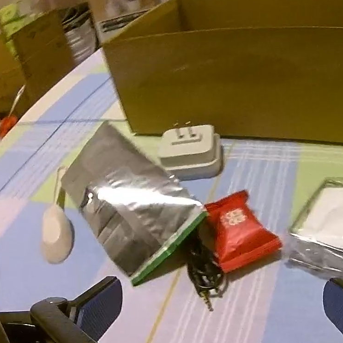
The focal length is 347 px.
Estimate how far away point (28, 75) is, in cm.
111.4
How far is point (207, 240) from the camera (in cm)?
26.9
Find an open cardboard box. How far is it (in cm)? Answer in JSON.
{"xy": [269, 82], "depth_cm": 32.5}
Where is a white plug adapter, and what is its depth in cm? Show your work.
Position in the image: (190, 152)
Edges: (157, 155), (223, 150)
Apparent span = √((223 − 157)² + (155 − 150)²) = 66 px
Physical span ≈ 6.7 cm
Distance = focal length × physical span / apparent span = 347 × 6.7 / 66 = 35.2 cm
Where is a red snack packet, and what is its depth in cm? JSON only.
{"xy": [239, 230], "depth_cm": 25.9}
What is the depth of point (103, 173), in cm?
29.2
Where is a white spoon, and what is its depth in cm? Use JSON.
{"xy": [57, 235], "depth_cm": 29.3}
